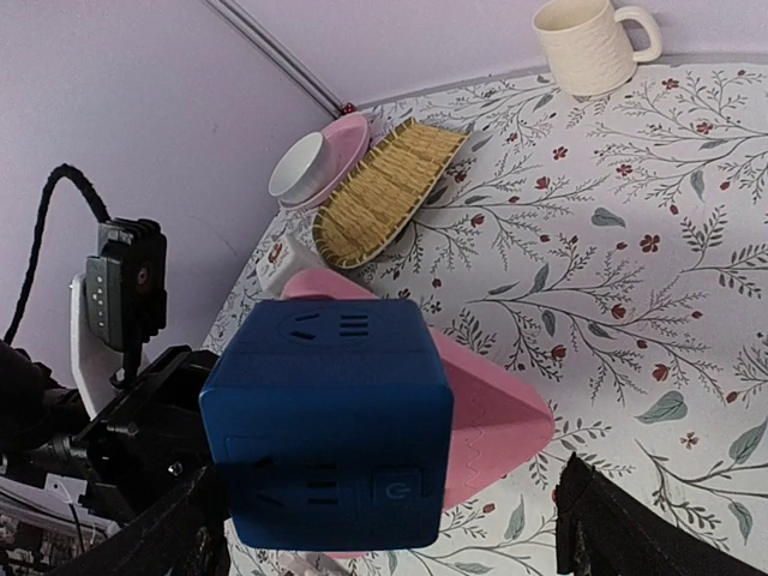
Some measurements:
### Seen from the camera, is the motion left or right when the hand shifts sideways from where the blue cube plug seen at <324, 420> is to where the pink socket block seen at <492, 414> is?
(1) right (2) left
(1) right

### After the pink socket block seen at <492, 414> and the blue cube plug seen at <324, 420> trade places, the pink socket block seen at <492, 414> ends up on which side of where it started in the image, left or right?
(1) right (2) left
(2) left

